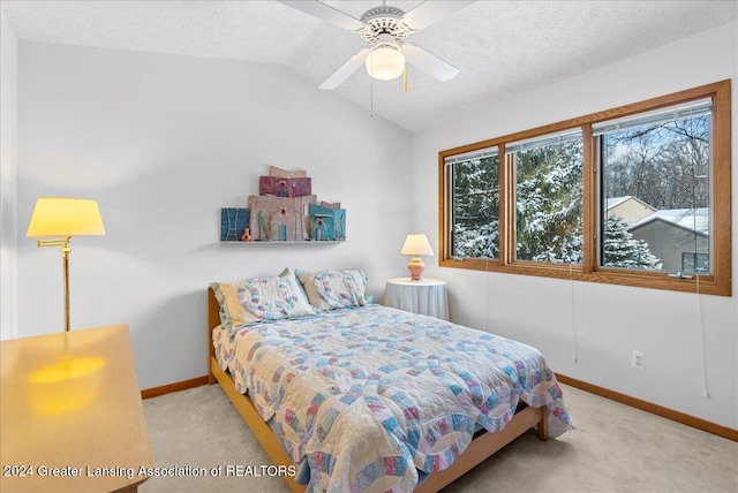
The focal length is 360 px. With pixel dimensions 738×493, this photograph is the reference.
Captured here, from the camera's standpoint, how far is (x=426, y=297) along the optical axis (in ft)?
12.2

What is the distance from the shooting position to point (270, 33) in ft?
9.47

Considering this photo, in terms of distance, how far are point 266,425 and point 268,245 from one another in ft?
6.06

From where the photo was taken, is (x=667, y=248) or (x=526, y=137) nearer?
(x=667, y=248)

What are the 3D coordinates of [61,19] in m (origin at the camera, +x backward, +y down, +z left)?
(-2.36, -1.49, 2.01)

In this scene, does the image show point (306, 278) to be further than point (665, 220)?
Yes

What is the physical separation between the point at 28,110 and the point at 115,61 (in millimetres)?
684

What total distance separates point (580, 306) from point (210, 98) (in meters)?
3.57

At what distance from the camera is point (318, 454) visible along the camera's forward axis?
1.45 metres

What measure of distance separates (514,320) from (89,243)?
3.58m

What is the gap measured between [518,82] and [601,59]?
2.04 ft

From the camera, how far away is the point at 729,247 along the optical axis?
2203mm

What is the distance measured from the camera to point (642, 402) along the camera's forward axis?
2.55 metres

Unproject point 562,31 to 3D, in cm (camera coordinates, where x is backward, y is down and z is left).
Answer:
(-244, -146, -131)

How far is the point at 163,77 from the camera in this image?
2.93 meters

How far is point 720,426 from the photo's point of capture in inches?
87.4

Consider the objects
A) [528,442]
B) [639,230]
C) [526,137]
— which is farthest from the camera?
[526,137]

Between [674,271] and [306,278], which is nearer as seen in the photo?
[674,271]

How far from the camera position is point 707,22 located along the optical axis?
2.20m

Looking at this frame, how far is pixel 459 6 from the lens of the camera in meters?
1.58

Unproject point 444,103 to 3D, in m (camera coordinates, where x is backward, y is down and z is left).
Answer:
(-3.65, -1.45, -0.76)

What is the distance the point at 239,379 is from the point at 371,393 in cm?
114

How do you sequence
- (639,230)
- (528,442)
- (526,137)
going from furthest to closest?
(526,137), (639,230), (528,442)
